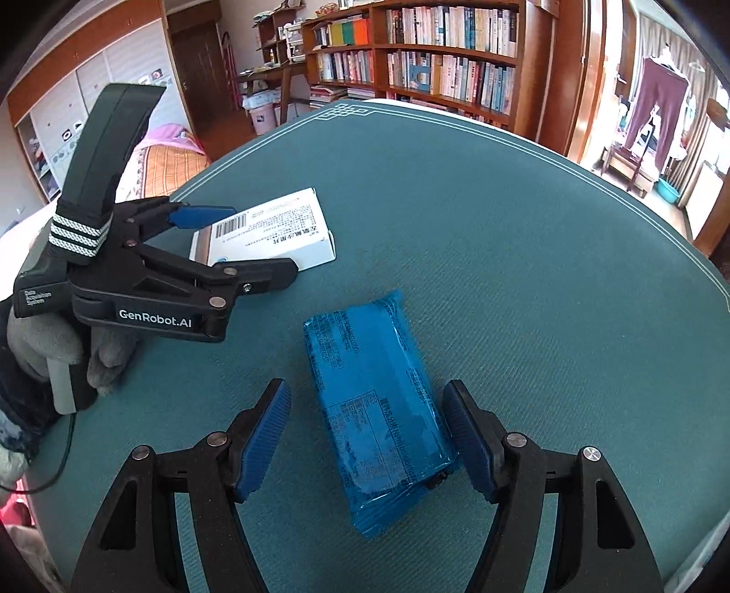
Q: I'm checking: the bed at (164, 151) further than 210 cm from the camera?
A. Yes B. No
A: B
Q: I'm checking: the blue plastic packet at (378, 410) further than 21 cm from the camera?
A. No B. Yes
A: A
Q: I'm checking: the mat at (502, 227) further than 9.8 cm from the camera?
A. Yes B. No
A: A
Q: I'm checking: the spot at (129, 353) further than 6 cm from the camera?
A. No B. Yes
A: B
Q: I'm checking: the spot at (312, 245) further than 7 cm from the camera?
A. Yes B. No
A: A
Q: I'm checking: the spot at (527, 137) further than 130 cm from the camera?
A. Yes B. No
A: B
